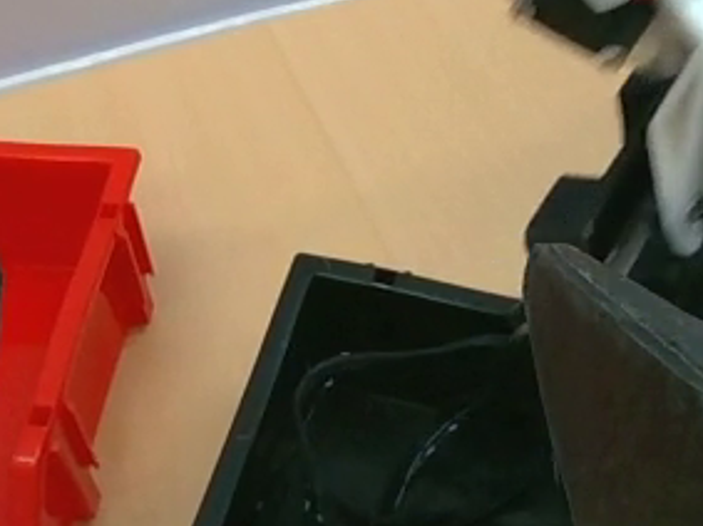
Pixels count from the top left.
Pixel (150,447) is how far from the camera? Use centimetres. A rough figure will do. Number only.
40

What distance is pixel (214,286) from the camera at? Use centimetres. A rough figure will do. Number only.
45

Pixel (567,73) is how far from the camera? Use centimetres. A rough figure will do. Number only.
53

